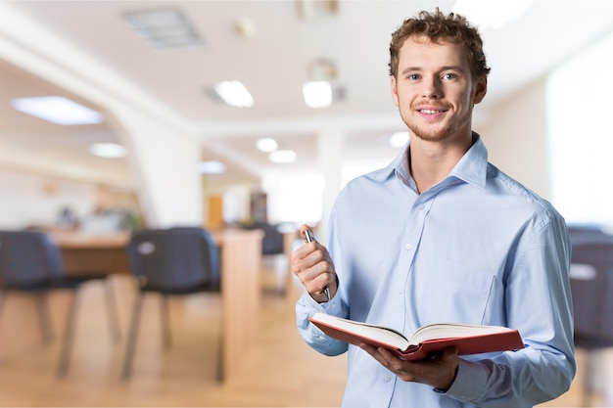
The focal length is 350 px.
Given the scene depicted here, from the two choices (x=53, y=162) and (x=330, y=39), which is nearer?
(x=330, y=39)

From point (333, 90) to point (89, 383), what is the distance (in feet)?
5.89

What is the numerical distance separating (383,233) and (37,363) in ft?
7.36

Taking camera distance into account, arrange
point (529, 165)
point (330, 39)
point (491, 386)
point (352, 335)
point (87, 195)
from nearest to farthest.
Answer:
point (352, 335) < point (491, 386) < point (529, 165) < point (330, 39) < point (87, 195)

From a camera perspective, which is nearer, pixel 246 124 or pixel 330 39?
pixel 330 39

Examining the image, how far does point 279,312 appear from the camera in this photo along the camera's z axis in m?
2.81

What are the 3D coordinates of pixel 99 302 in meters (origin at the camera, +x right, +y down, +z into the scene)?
(-1.94, 0.93, 3.26)

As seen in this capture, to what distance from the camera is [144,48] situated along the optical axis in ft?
7.90

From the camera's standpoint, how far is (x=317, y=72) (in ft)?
4.41

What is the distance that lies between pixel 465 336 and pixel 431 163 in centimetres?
35

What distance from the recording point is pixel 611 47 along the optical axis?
74cm

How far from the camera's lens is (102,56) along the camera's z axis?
2600 mm

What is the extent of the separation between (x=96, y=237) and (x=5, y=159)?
6566 millimetres

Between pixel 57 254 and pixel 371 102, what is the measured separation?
2.00 m

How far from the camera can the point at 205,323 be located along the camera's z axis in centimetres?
263

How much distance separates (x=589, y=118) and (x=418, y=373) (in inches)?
28.2

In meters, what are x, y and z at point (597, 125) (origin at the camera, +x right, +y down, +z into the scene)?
(0.65, -0.17, 0.77)

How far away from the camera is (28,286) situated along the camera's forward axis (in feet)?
6.38

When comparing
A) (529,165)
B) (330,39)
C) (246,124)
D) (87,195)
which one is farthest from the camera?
(87,195)

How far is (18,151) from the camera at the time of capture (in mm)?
7051

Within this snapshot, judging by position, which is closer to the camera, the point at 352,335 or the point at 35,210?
the point at 352,335

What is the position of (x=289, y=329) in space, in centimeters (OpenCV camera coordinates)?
(-11, 84, 232)

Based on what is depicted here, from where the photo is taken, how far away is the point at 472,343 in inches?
16.1
